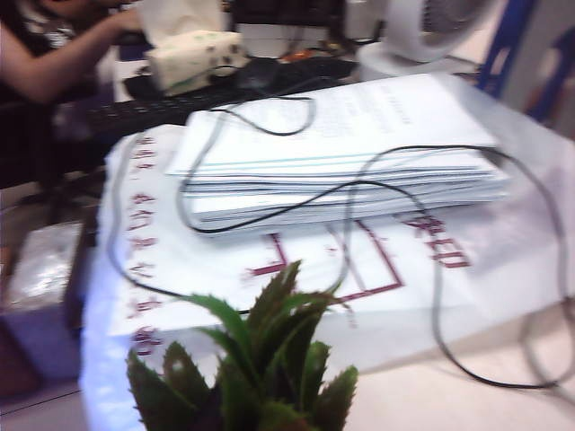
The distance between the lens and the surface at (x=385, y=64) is 0.70 metres.
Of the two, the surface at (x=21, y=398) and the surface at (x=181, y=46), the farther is the surface at (x=21, y=398).
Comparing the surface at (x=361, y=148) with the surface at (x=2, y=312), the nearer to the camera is the surface at (x=361, y=148).
